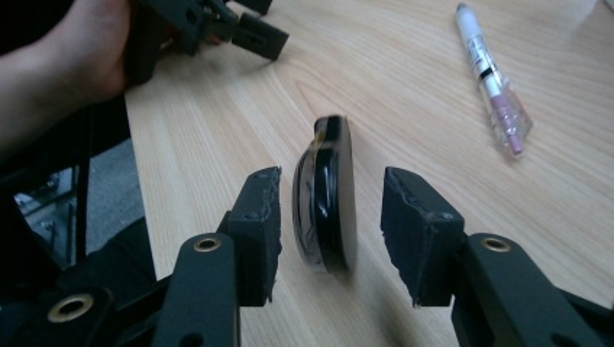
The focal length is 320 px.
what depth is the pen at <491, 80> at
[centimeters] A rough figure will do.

17

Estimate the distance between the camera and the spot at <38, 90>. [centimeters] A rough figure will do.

24

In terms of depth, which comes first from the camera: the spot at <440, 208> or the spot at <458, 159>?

spot at <440, 208>

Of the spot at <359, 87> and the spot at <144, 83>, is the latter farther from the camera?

Yep.

